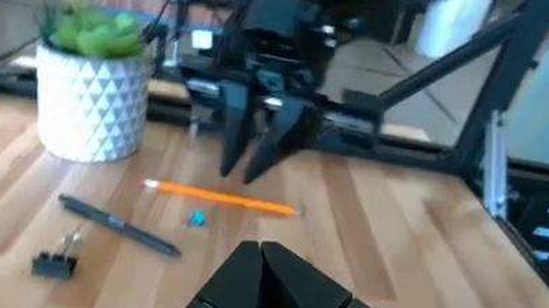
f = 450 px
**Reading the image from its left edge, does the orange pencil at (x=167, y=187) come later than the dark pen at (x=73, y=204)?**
yes

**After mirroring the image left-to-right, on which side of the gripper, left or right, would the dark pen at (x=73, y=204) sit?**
right

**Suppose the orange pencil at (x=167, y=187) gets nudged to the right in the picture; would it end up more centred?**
yes

